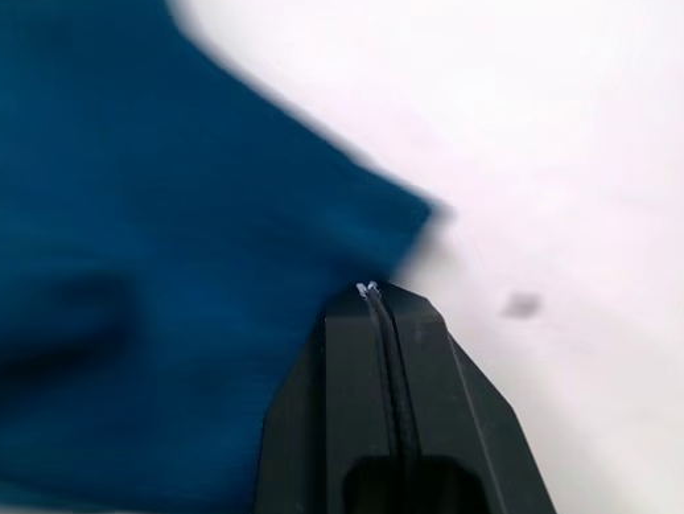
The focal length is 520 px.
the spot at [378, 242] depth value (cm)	10.2
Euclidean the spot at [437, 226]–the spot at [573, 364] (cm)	4.0
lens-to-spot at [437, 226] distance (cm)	11.4
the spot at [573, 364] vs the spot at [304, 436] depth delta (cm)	4.7
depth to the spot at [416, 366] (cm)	6.7
